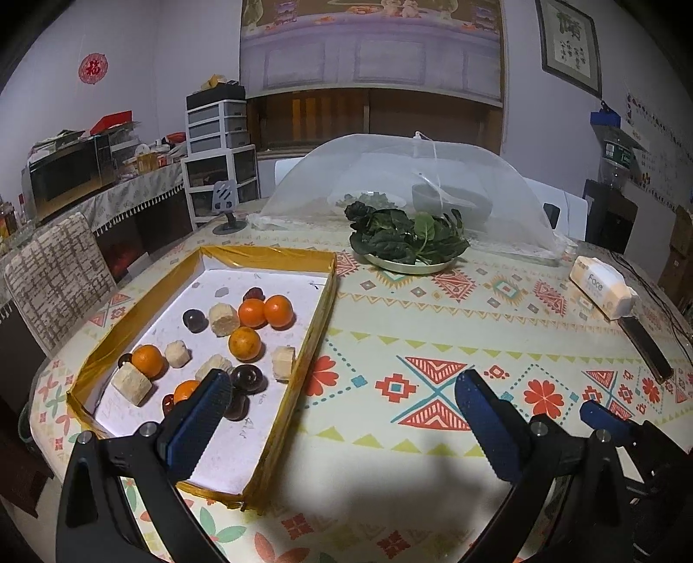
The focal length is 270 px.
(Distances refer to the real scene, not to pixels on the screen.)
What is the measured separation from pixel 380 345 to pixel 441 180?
454 millimetres

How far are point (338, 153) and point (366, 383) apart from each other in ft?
1.682

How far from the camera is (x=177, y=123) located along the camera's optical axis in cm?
135.6

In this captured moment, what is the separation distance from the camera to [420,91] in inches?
41.86

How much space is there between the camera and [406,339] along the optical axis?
11.11 inches

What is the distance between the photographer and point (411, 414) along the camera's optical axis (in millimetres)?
207

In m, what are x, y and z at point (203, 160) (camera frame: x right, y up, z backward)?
(-0.826, 0.780, -1.265)

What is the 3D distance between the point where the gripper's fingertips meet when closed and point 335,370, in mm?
124

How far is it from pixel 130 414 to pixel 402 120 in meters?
1.663

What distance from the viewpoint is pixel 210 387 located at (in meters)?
0.088

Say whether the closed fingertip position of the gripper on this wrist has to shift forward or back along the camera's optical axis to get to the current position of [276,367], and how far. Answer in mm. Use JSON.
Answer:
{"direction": "forward", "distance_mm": 87}

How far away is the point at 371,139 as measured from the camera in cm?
54.2

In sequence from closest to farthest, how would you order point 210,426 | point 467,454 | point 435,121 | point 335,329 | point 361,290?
point 210,426
point 467,454
point 335,329
point 361,290
point 435,121

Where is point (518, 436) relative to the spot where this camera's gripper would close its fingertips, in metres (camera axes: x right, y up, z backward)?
(0.053, -0.008, 0.071)

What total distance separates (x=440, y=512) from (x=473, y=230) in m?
0.480

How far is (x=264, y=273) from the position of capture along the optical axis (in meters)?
0.384

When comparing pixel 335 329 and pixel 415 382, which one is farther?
pixel 335 329

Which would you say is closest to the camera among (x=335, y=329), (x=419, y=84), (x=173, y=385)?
(x=173, y=385)

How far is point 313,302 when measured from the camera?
33.0 centimetres

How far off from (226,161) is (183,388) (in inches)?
55.38

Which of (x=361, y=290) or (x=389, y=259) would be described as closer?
(x=361, y=290)

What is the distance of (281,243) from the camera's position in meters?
0.481

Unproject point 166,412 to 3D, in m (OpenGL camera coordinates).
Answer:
(-0.153, -0.102, -0.175)

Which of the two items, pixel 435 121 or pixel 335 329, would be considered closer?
pixel 335 329

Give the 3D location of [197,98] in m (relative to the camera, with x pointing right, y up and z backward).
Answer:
(-0.847, 1.128, -1.057)

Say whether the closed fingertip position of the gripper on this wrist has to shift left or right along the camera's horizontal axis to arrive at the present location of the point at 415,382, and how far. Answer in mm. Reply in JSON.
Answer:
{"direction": "right", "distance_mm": 67}

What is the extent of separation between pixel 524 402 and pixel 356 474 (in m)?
0.175
